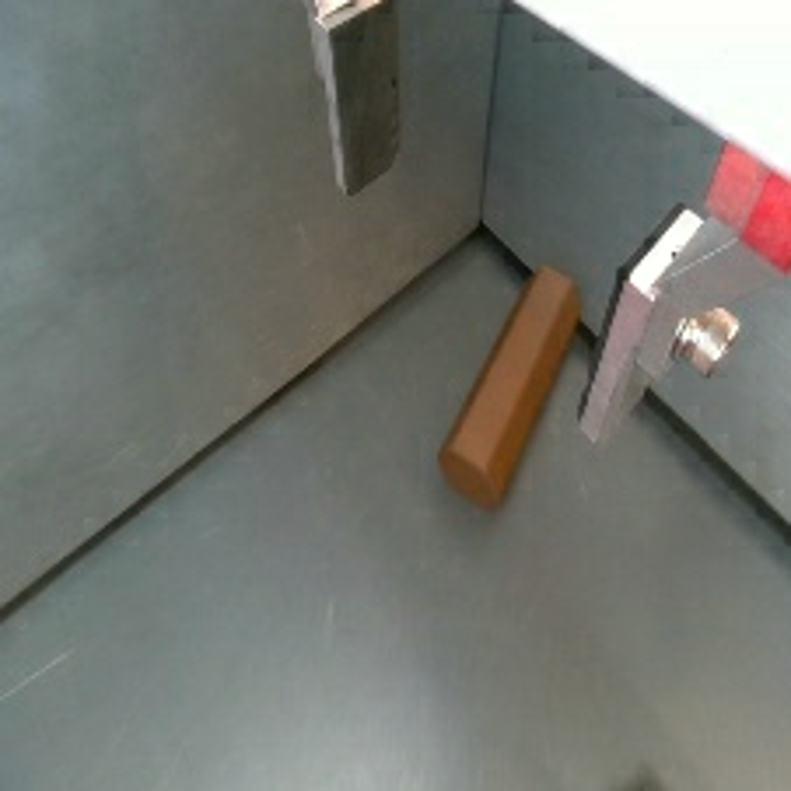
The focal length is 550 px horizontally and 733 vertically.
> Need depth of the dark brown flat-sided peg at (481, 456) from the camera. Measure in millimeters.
241 mm
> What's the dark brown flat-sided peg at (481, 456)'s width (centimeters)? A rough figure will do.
3 cm
